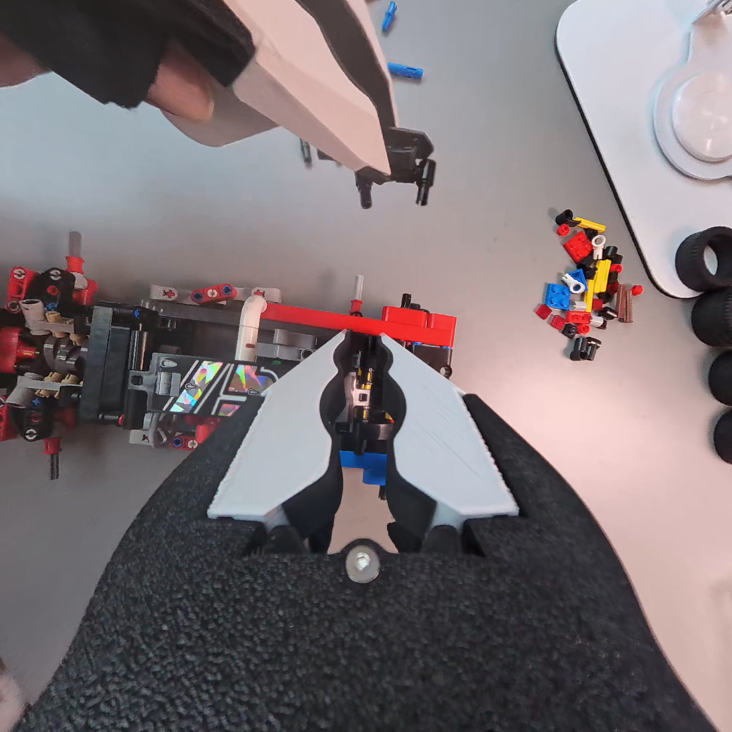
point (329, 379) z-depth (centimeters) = 10.2
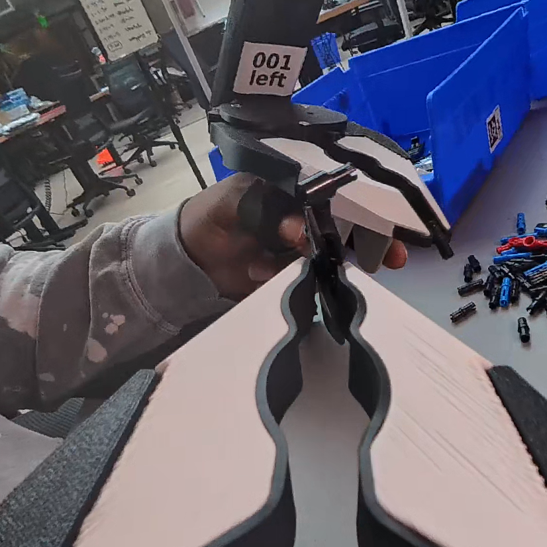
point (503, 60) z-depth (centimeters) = 46.8
